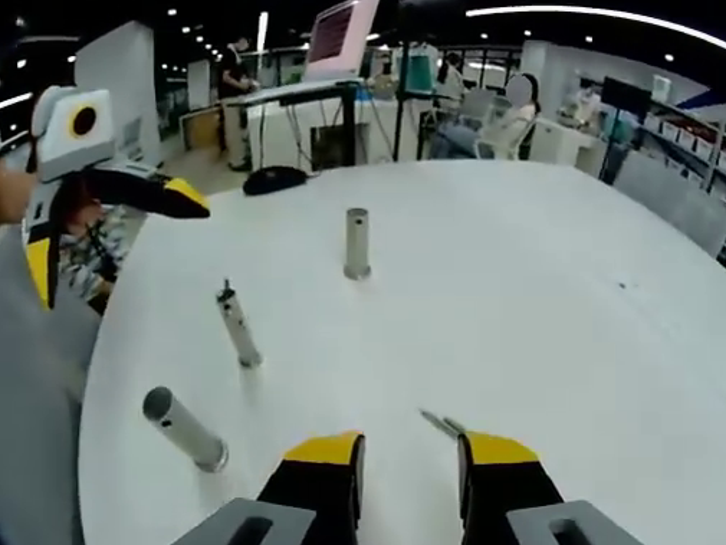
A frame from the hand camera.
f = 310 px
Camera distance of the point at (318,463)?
8.0 centimetres
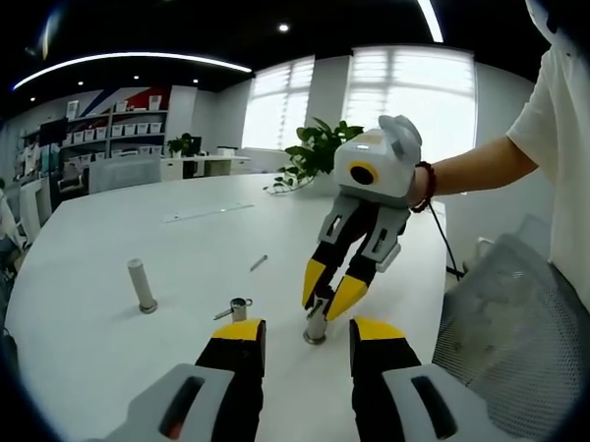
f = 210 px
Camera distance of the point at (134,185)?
82.4 centimetres
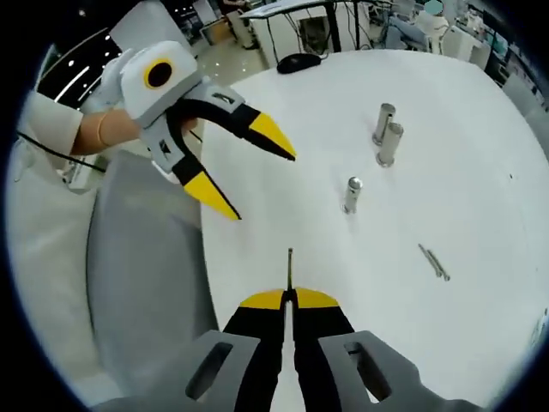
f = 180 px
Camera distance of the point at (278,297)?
9.5 centimetres
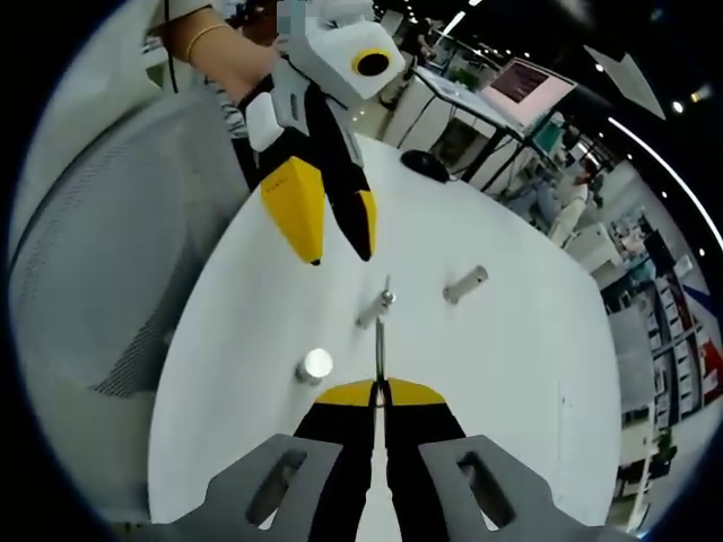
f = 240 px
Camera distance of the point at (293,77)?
10.3 centimetres
